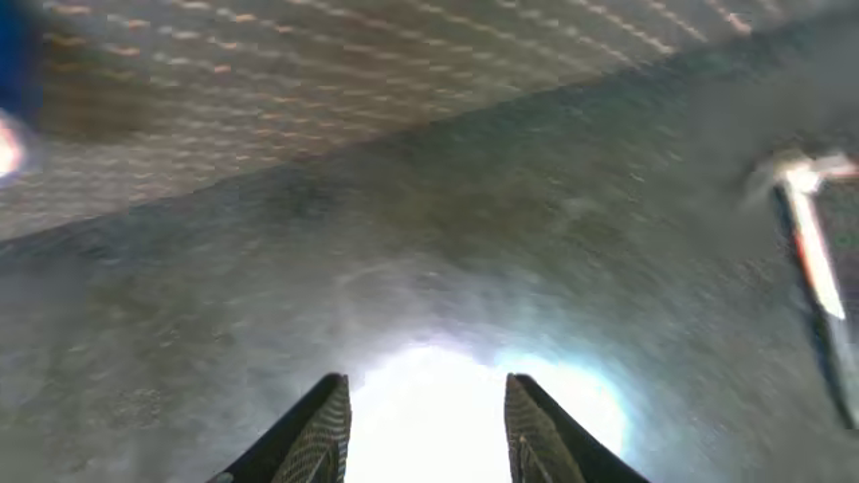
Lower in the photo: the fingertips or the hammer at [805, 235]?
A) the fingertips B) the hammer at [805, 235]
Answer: A
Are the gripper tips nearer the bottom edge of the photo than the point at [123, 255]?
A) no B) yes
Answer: B
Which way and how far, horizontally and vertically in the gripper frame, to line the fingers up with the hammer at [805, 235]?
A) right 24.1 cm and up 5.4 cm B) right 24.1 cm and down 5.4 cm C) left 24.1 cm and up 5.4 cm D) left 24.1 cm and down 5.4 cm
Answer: B
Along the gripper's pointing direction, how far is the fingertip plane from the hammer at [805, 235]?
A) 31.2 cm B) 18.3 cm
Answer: B
